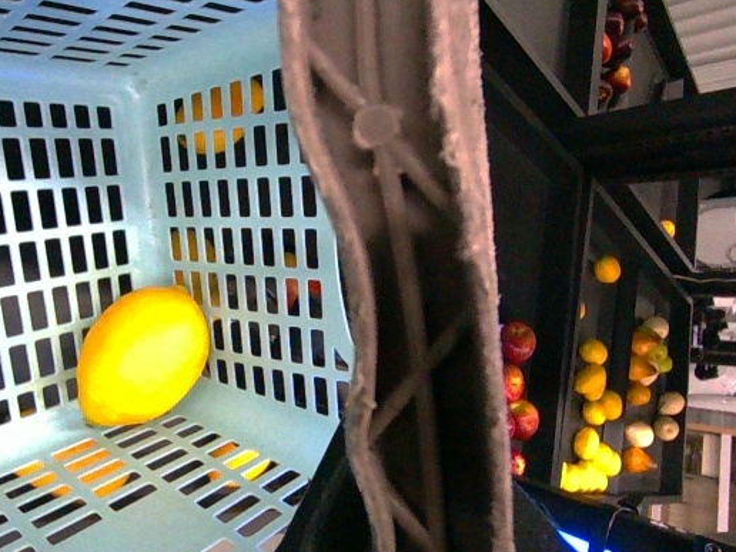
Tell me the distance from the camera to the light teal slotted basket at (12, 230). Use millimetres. 282 millimetres
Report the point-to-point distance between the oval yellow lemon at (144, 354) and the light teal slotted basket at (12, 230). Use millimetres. 92 millimetres
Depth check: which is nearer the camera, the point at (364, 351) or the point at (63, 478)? The point at (364, 351)
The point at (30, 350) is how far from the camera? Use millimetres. 295 millimetres
